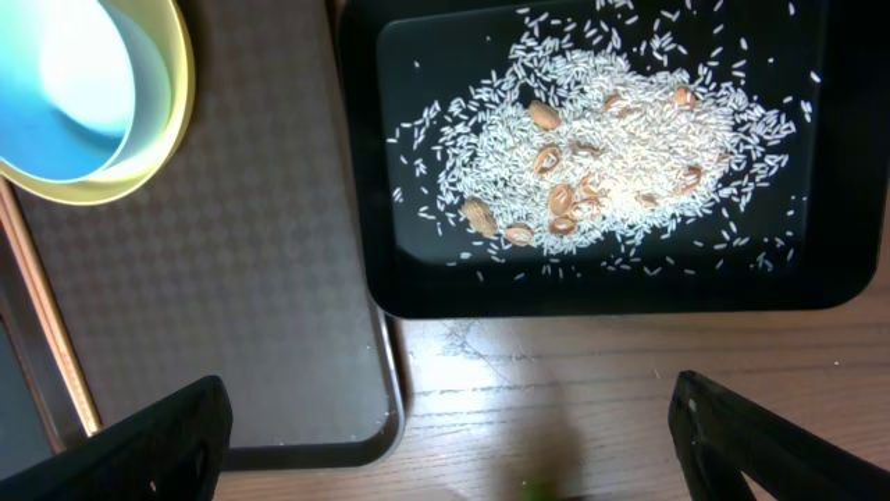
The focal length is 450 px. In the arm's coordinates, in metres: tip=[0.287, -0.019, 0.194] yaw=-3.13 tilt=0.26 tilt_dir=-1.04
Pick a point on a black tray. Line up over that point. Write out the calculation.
Black tray: at (829, 41)
Where the gripper would land: (484, 240)
Gap right in the picture ~ 0.182 m
Gap up in the picture ~ 0.117 m
Picture right, in the arm's axes = (cos(yaw), sin(yaw)) = (cos(-3.13), sin(-3.13)) = (-1.000, -0.012)
Picture up, in the arm's axes = (-sin(yaw), cos(yaw)) = (0.012, -1.000)
Move = gap right * picture right + gap up * picture up = 0.182 * (-1.000, -0.012) + 0.117 * (0.012, -1.000) = (-0.181, -0.119) m
Goal = tip + move = (0.287, -0.019) + (-0.181, -0.119) = (0.106, -0.138) m
Distance to move = sqrt((-0.181)**2 + (-0.119)**2) = 0.217 m
Lined up before moving (within 0.02 m)? 0.217 >= 0.02, so no
